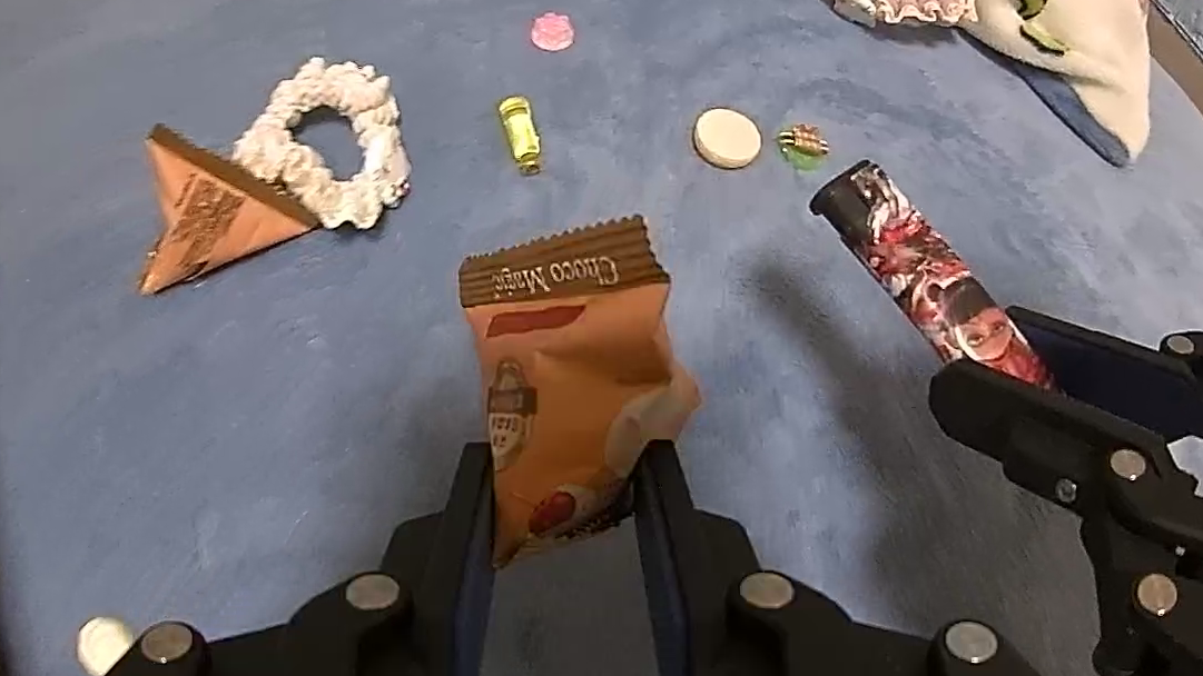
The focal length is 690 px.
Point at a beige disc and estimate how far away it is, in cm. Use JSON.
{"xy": [726, 135], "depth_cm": 23.9}
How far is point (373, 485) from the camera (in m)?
0.17
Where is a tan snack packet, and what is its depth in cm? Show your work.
Location: (583, 381)
Edge pixels: (536, 240), (610, 526)
Span in pixels = √((610 − 536)² + (526 − 240)²) = 295 px
Physical span ≈ 5.0 cm
Depth = focal length × physical span ÷ span in pixels = 690 × 5.0 ÷ 295 = 11.7 cm
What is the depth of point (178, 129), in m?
0.23
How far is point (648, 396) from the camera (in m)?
0.11
